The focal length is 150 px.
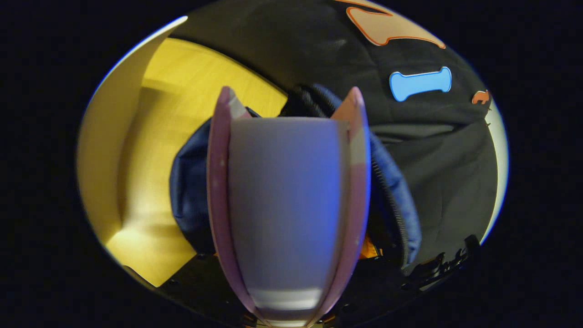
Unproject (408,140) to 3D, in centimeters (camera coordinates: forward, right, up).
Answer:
(60.6, 65.3, 16.8)

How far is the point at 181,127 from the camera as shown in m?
0.174

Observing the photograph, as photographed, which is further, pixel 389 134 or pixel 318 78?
pixel 389 134

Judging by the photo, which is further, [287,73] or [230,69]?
[287,73]

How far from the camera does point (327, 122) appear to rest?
0.205 ft

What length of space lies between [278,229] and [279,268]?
0.030m

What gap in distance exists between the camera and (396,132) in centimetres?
58.5

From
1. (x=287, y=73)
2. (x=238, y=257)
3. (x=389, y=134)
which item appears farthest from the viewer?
(x=389, y=134)

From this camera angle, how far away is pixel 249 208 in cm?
6.1

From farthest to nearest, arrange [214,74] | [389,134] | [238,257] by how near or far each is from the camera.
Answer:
1. [389,134]
2. [214,74]
3. [238,257]

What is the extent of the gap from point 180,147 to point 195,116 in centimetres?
6.9

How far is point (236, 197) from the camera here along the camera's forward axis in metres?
0.061

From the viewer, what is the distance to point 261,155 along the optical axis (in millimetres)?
62

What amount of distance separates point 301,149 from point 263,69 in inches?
16.24

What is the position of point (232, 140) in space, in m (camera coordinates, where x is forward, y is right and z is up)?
(0.062, -0.027, 0.014)

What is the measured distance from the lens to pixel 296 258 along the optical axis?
0.061m

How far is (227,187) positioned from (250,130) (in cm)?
3.1

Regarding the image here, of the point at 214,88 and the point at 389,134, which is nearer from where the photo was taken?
the point at 214,88

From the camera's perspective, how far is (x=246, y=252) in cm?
6.0

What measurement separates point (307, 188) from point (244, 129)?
0.041m

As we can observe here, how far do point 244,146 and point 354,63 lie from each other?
0.397 meters

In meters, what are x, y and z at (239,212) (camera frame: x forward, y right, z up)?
(0.061, -0.024, -0.024)

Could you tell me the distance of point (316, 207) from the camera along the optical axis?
0.201ft
